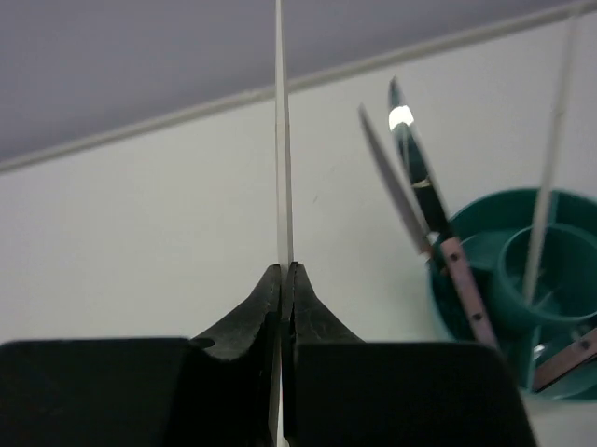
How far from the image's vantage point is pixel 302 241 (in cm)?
39.8

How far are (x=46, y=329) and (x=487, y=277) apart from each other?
0.478m

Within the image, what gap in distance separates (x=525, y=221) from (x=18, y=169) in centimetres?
70.5

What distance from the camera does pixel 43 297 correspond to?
45.6cm

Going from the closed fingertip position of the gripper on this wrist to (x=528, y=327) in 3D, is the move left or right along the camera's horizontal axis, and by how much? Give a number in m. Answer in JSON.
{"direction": "right", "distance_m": 0.161}

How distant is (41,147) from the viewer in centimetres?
61.2

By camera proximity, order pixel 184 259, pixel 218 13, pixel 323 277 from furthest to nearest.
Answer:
1. pixel 218 13
2. pixel 184 259
3. pixel 323 277

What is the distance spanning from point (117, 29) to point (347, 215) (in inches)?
15.49

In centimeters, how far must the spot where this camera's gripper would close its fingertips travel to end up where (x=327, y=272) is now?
23.1

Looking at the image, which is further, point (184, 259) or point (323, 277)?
point (184, 259)

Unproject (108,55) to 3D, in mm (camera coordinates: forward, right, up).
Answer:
(516, -271, 242)

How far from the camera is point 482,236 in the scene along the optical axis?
11.43 inches

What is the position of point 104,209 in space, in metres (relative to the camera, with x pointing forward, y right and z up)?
(0.496, -0.265, 0.022)

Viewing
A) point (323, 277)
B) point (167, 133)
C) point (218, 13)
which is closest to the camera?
point (323, 277)

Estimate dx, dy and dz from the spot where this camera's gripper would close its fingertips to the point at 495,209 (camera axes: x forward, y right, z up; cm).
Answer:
(13.0, 15.4, 3.2)

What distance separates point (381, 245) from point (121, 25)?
43.7 centimetres

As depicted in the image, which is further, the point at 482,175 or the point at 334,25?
the point at 334,25

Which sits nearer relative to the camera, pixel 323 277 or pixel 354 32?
pixel 323 277

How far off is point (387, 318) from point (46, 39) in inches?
22.09

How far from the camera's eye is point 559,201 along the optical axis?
0.253 meters

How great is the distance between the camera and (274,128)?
0.472 metres

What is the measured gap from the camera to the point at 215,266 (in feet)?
1.352

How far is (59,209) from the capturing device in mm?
520

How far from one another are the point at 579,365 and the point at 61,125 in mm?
751

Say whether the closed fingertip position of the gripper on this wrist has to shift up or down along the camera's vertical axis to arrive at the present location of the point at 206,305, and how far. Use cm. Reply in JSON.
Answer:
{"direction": "down", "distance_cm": 6.6}

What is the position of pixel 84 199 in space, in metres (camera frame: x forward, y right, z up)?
(0.515, -0.304, 0.037)

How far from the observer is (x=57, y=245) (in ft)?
1.608
